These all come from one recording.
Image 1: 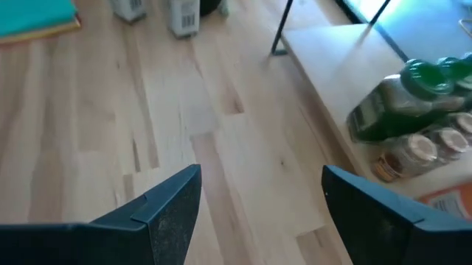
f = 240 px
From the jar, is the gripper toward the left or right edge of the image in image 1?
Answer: Left
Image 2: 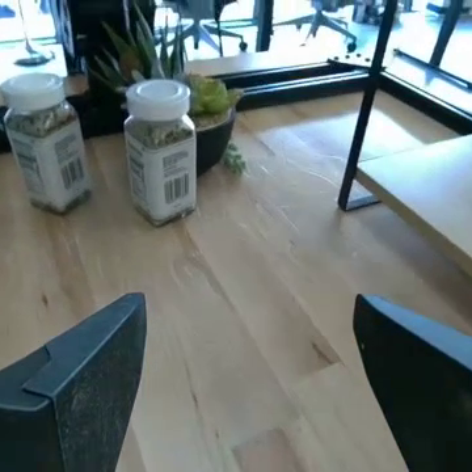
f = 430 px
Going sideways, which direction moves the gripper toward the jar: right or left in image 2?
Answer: Left
